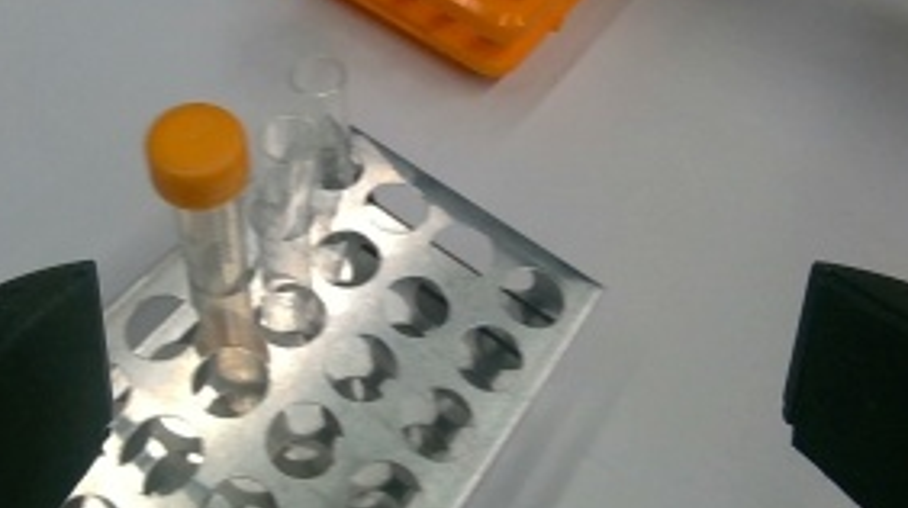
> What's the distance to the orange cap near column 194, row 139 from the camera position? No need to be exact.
14 centimeters
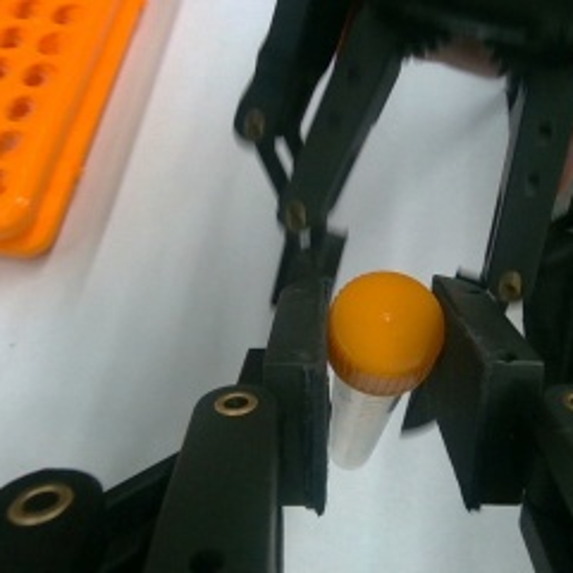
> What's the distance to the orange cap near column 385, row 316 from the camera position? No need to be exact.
8 centimeters
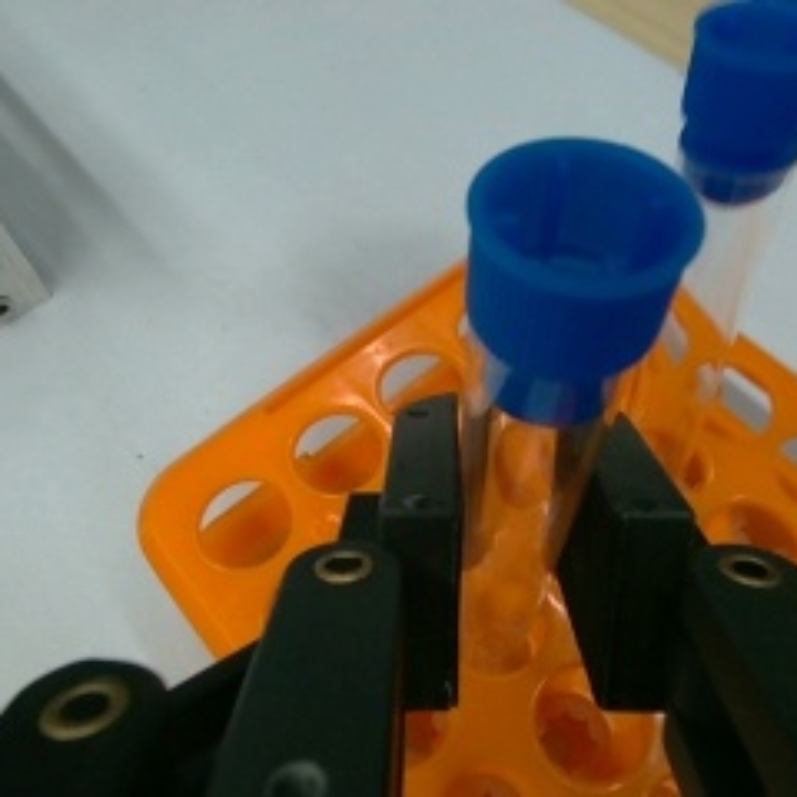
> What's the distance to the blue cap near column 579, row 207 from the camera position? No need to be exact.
6 centimeters
